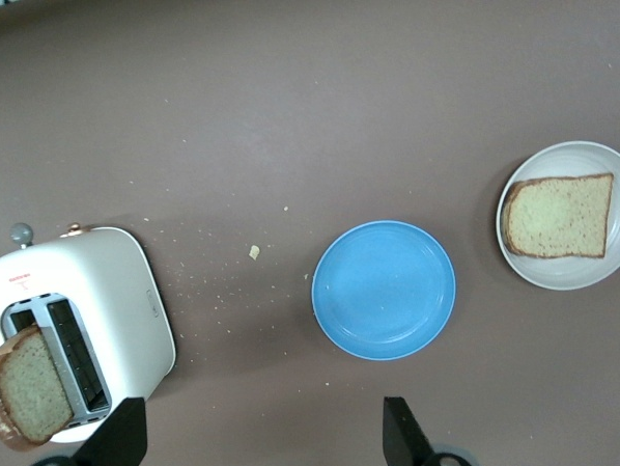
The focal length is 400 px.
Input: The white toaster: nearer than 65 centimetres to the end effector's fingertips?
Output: Yep.
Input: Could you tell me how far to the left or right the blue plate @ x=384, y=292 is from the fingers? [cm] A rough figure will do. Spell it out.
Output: Right: fourteen centimetres.
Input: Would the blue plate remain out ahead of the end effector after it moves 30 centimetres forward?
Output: Yep.
